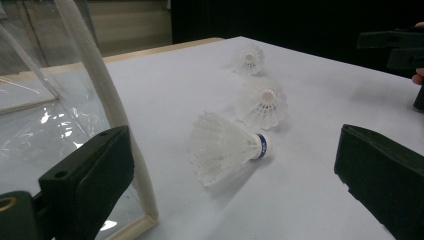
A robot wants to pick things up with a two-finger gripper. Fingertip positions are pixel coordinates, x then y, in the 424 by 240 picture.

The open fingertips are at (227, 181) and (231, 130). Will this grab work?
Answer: Yes

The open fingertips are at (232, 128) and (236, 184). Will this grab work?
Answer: Yes

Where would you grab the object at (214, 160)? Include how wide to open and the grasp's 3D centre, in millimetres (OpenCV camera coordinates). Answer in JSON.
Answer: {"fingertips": [[186, 129], [252, 165]], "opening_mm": 76, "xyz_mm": [4, 25, 206]}

